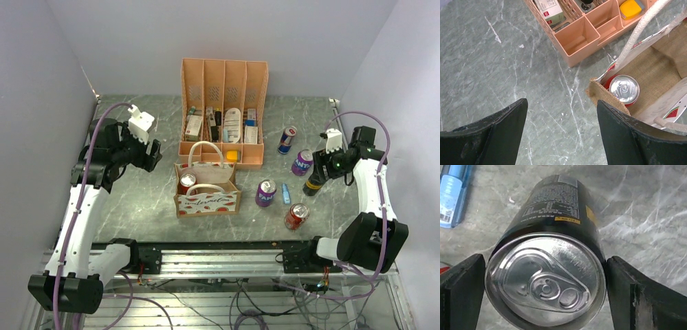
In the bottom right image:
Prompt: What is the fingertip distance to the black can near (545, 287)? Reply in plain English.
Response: Distance from the fingertips to the black can near (545, 287): 0.8 in.

